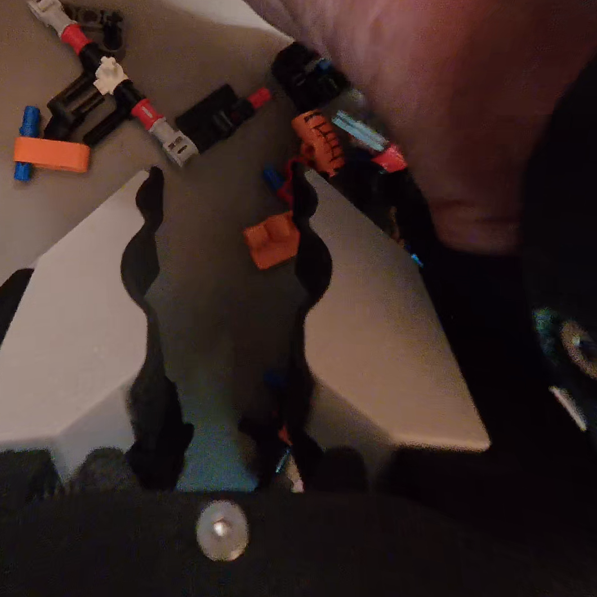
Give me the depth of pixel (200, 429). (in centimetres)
Approx. 15.5 centimetres.
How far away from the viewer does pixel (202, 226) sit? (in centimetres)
Approx. 15.0 centimetres.
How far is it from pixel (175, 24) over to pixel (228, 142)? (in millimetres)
Approx. 47 millimetres.
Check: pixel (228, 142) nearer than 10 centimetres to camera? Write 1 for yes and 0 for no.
0
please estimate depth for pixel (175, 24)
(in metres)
Approx. 0.141 metres.
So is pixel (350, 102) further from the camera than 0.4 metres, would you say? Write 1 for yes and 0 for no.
0
